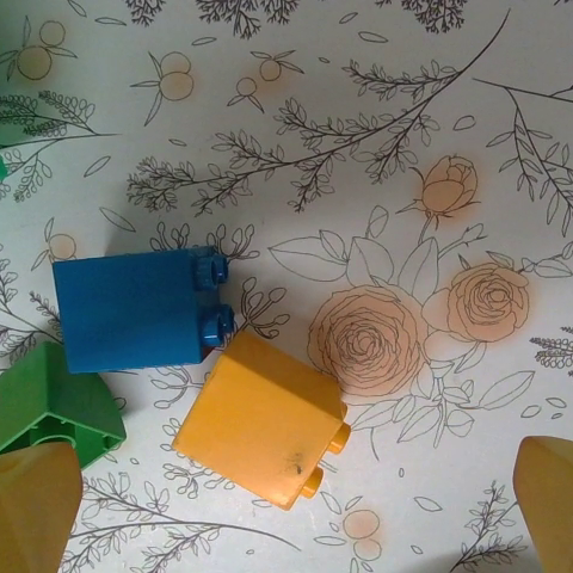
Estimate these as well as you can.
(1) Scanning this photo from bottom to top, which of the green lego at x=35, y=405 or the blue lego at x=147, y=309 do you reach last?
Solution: the blue lego
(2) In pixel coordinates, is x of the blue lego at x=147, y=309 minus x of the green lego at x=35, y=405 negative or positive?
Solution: positive
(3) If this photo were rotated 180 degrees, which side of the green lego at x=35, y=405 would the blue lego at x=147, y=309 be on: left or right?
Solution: left
